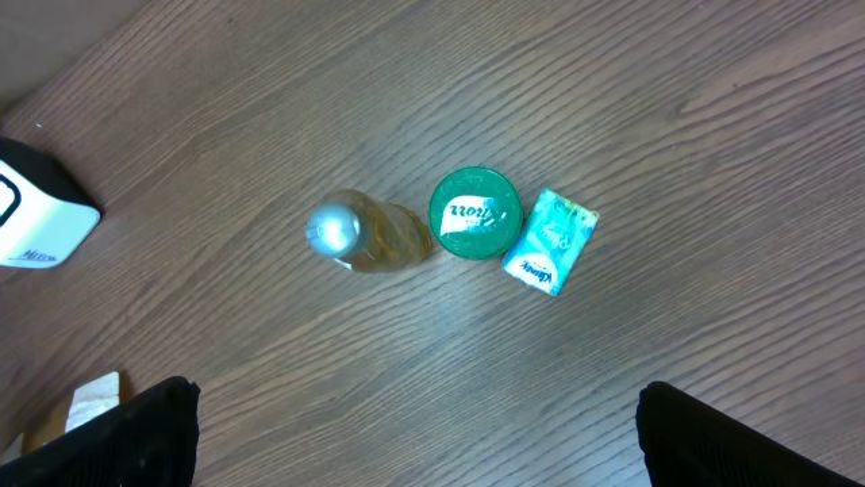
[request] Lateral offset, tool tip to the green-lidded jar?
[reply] 1.2 inches right
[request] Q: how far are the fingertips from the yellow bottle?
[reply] 6.1 inches
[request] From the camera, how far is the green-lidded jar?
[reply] 11.7 inches
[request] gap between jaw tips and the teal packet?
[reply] 10.6 inches
